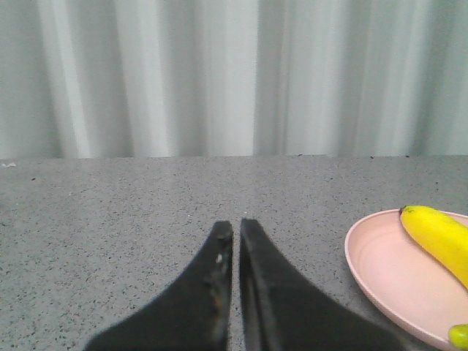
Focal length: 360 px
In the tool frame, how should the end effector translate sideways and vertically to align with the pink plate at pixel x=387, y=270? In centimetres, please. Right: 15.7 centimetres / down: 15.9 centimetres.
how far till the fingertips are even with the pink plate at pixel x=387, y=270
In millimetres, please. About 203 millimetres.
